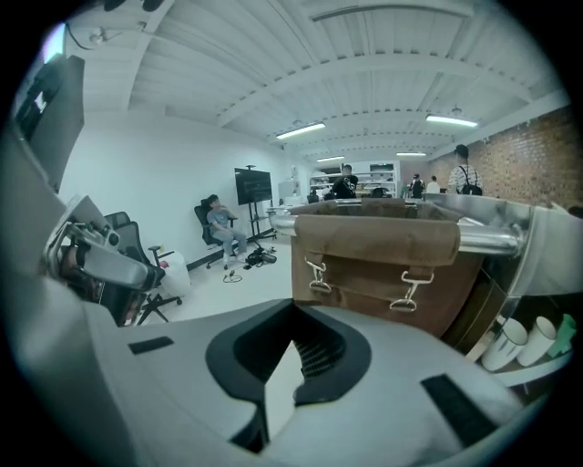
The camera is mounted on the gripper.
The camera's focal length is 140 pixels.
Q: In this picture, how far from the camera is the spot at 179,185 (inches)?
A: 82.7 inches
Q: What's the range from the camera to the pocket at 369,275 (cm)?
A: 14.4 centimeters
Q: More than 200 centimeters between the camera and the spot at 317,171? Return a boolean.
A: true
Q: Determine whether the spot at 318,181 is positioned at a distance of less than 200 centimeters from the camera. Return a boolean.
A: false
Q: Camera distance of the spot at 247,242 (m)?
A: 3.549 meters
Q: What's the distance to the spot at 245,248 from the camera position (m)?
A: 2.738 meters
